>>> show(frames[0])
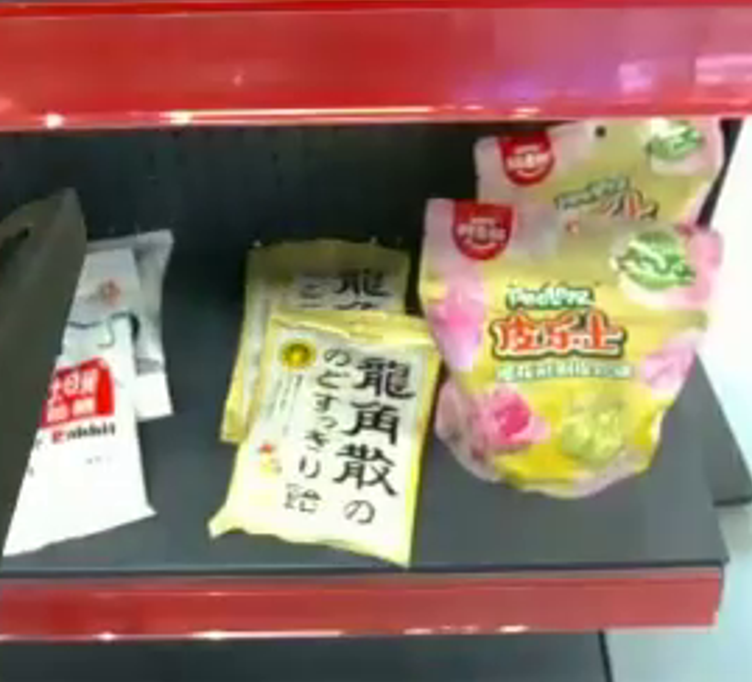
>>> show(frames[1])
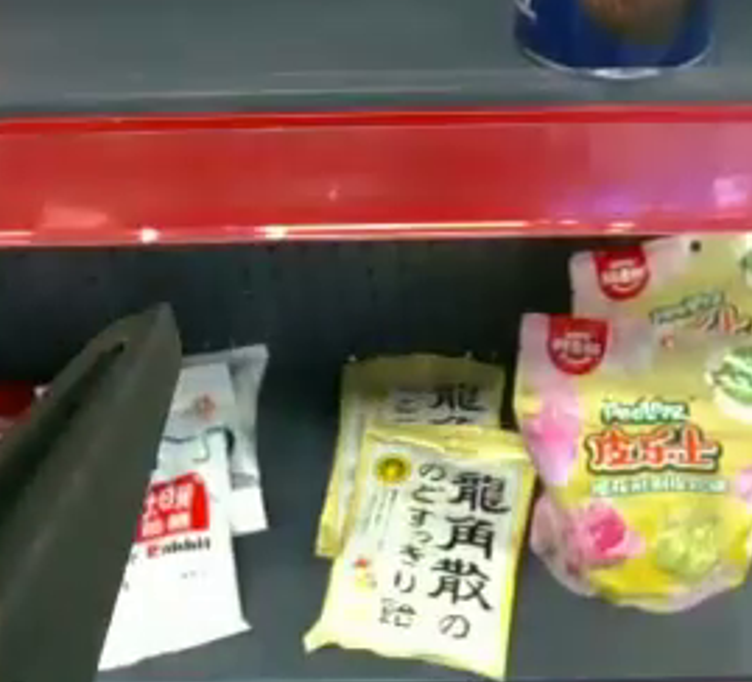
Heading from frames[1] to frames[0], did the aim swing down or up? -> Down
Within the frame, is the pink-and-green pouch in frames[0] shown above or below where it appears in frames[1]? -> Above
